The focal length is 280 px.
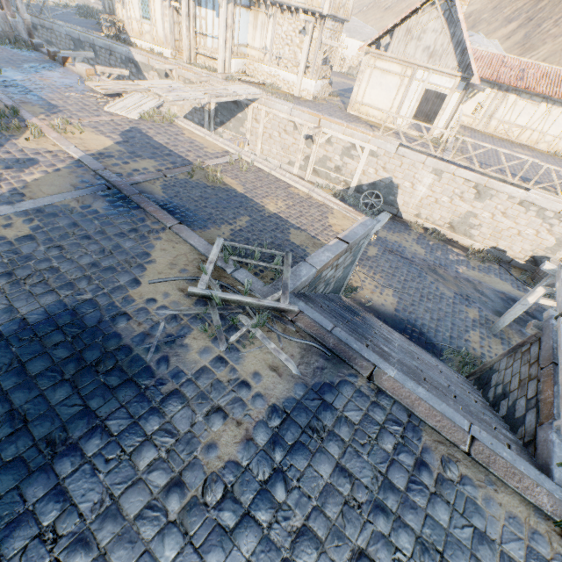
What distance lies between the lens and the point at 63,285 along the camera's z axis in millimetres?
4273

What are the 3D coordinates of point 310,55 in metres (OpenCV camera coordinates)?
(1.76, -13.44, 16.77)

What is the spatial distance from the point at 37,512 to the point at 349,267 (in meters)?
7.84

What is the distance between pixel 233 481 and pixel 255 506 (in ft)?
1.05

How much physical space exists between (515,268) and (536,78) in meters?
15.7

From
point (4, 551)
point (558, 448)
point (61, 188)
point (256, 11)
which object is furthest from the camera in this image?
point (256, 11)

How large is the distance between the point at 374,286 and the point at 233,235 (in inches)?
269

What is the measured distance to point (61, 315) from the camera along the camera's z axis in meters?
3.91

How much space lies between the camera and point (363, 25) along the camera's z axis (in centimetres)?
3375

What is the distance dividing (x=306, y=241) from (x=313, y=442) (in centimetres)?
420

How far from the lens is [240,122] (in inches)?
678

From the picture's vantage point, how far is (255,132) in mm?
17094

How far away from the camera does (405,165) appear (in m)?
14.2

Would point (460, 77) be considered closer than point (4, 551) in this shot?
No

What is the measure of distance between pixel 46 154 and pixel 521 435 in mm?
11608

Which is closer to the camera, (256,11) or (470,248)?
(470,248)

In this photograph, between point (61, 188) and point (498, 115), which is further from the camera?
point (498, 115)

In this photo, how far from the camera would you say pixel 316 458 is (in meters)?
3.24

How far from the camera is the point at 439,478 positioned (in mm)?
3338

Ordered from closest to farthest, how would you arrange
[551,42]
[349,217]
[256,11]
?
[349,217] → [256,11] → [551,42]

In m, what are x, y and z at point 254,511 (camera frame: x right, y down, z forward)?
(-0.27, 2.29, 2.79)

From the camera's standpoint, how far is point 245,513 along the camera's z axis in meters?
2.77

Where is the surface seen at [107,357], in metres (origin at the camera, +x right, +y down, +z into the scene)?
(-2.23, 0.99, 3.61)
